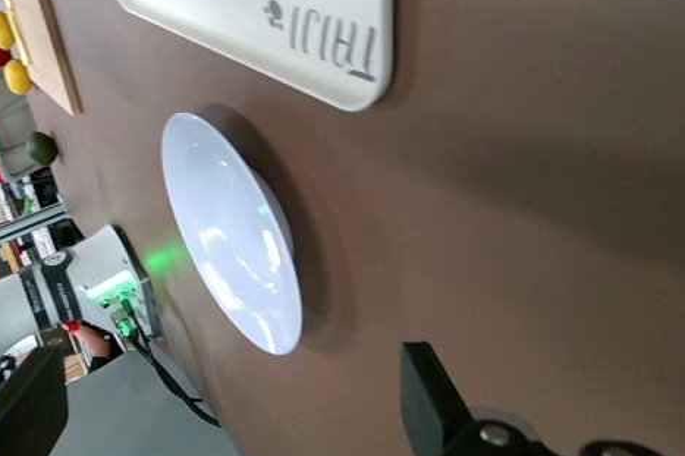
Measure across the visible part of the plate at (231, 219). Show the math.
Physical span ≈ 21.0 cm
Opposite edges: (179, 113), (291, 350)
Span in the image = √((291 − 179)² + (350 − 113)²) = 262 px
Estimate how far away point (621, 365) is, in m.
0.23
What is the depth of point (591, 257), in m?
0.23
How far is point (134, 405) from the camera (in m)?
0.98
